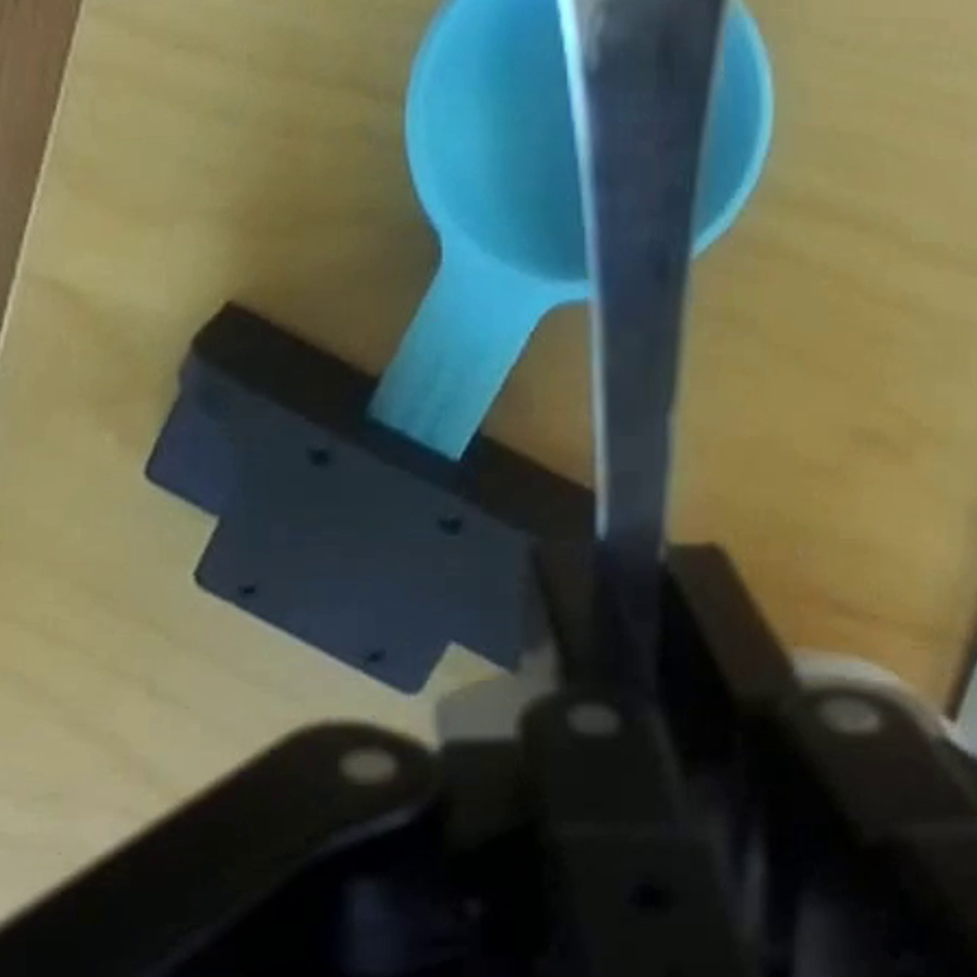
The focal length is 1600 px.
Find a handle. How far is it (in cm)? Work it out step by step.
Position in the image: (480, 308)
Edge pixels: (419, 441), (504, 271)
Span in the image = sqrt((504 - 419)^2 + (441 - 271)^2) = 190 px
Real span: about 4.0 cm
Distance = focal length * real span / span in the image = 1600 * 4.0 / 190 = 33.7 cm
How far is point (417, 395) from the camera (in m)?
0.335
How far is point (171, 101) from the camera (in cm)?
35.9
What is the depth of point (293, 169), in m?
0.359
